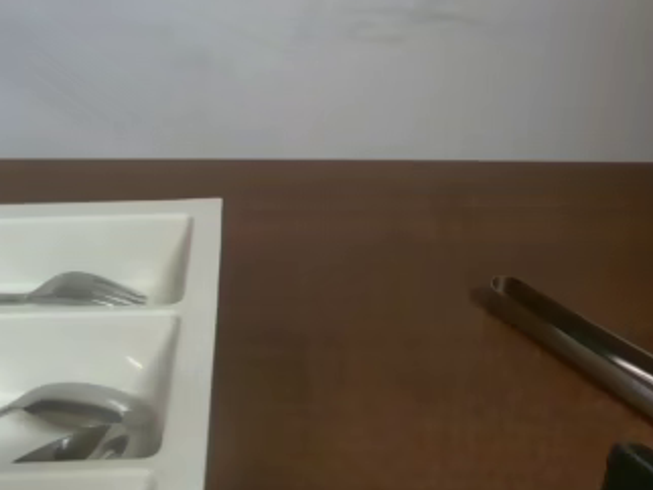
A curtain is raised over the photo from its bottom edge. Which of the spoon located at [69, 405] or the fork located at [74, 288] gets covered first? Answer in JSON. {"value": "the spoon"}
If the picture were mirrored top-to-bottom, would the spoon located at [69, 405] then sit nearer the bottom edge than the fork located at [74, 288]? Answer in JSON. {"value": "no"}
